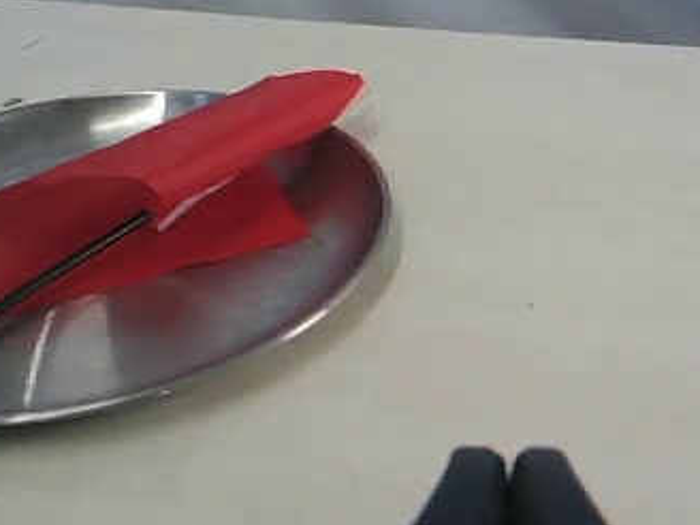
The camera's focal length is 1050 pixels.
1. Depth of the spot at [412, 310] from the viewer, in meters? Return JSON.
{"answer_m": 0.451}
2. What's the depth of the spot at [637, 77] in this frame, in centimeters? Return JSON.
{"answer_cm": 63.5}
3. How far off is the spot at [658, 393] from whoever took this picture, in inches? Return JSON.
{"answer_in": 15.6}
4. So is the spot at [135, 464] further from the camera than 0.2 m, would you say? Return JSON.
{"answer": true}
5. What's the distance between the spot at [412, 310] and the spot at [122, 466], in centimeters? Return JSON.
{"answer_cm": 13.5}
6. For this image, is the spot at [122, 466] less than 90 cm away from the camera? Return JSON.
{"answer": true}
